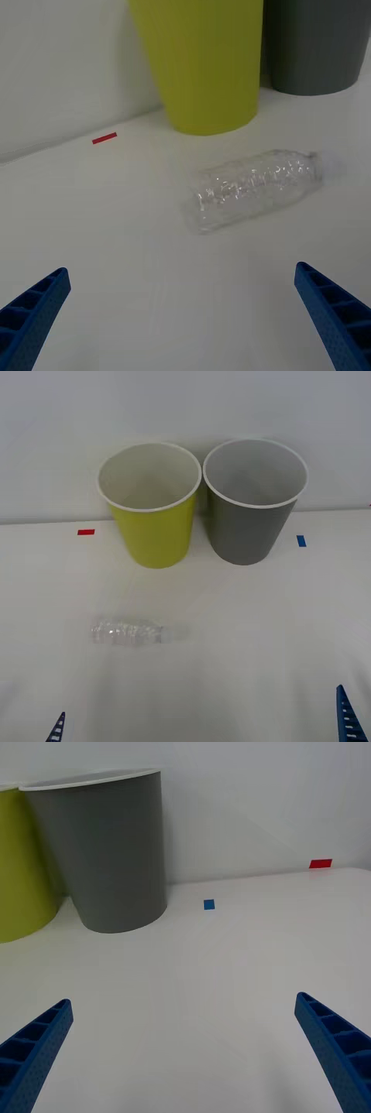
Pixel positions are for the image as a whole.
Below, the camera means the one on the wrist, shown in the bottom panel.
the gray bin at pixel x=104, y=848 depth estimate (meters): 0.427
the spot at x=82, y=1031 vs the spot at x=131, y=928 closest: spot at x=82, y=1031
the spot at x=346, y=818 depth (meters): 0.550
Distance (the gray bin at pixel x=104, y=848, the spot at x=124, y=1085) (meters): 0.301
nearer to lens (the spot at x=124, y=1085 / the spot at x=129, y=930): spot at x=124, y=1085
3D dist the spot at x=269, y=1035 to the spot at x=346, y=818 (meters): 0.450
